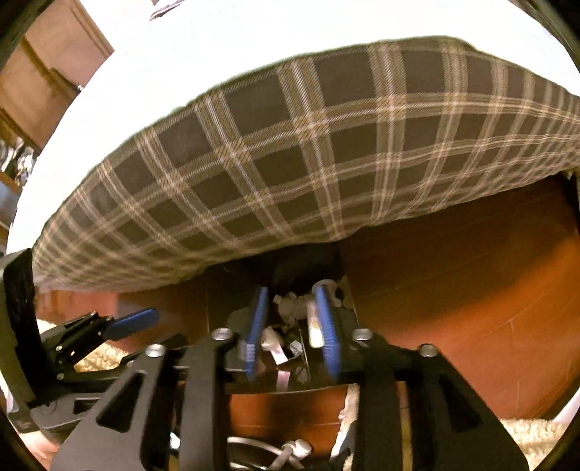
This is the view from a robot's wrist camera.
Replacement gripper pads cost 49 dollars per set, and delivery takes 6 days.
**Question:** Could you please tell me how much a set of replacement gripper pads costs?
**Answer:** 49 dollars

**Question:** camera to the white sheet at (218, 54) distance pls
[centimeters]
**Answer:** 6.6cm

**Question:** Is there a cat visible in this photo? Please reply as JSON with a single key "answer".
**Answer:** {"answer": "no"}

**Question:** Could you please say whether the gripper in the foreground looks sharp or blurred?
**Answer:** Somewhat blurred

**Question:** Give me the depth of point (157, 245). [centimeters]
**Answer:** 15.6cm

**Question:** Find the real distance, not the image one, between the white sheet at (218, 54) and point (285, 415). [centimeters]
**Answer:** 58.3cm

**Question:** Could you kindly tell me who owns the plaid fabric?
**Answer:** Can't tell from the photo

